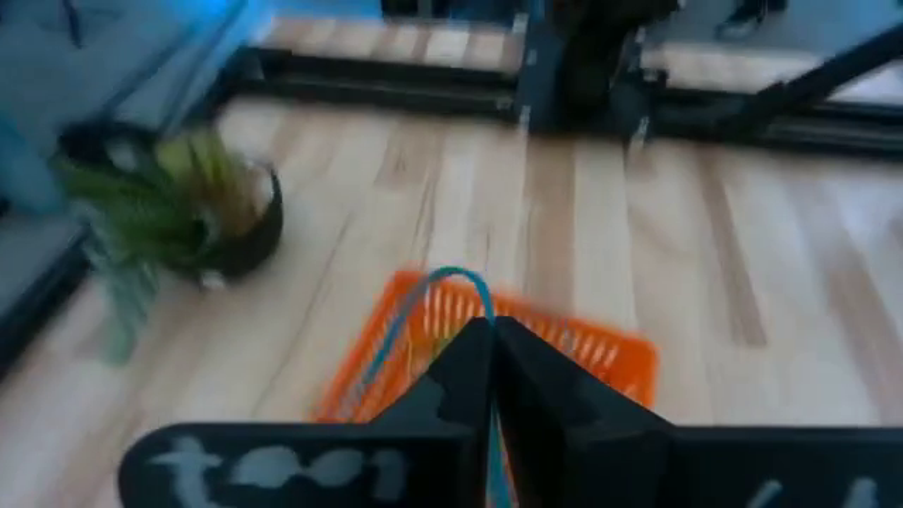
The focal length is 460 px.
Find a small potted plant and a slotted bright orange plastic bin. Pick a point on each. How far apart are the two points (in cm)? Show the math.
Small potted plant: pixel (177, 199), depth ≈ 26.2 cm
Slotted bright orange plastic bin: pixel (618, 357), depth ≈ 25.3 cm
Offset in the image plane ≈ 26.6 cm
Depth offset = 26.2 - 25.3 = 0.9 cm
Total distance = sqrt(offset in the image plane^2 + depth offset^2) = sqrt(26.6^2 + 0.9^2) = 26.6 cm
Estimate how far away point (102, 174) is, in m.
0.248
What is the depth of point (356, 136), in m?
0.448
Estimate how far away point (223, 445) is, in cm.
3.5
